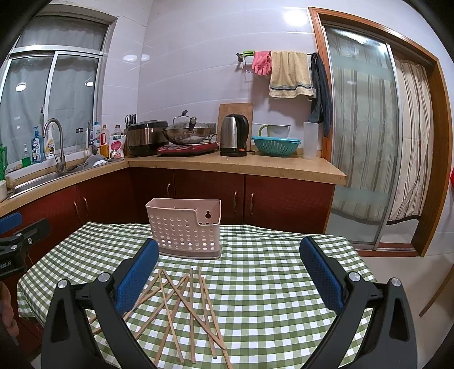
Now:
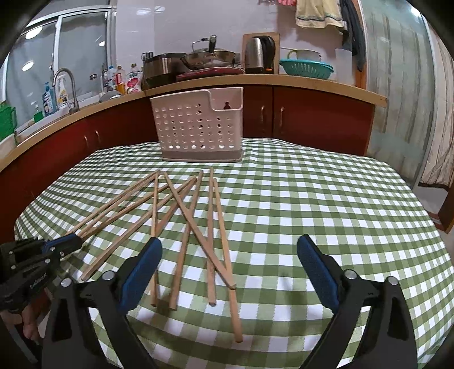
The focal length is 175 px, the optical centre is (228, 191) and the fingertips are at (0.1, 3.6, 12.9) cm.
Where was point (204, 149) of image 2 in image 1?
[191, 250]
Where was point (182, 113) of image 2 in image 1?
[173, 223]
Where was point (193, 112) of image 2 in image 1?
[183, 224]
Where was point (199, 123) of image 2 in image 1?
[187, 232]
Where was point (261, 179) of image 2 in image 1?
[236, 276]
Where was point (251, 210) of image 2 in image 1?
[229, 309]
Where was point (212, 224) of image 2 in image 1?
[206, 313]
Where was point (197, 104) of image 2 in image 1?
[186, 219]
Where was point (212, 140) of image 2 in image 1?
[197, 244]
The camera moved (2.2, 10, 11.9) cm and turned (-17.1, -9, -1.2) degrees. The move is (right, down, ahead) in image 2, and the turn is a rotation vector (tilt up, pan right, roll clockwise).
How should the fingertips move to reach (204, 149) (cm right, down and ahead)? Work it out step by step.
In image 1: (191, 250)
Lens distortion: too large to triangulate
Depth ≈ 33.8 cm
Right of the camera ≈ -4.7 cm
Down from the camera ≈ -8.3 cm
Offset = (right, down, depth) - fingertips = (-4.7, -8.3, 33.8) - (0.1, 3.6, 12.9) = (-4.8, -11.9, 20.9) cm
Between the fingers? no
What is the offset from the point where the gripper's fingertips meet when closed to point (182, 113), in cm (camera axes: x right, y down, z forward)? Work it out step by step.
In image 1: (173, 223)
Lens distortion: too large to triangulate
Depth ≈ 30.2 cm
Right of the camera ≈ -8.9 cm
Down from the camera ≈ -14.8 cm
Offset = (right, down, depth) - fingertips = (-8.9, -14.8, 30.2) - (0.1, 3.6, 12.9) = (-9.0, -18.4, 17.3) cm
Between the fingers? no
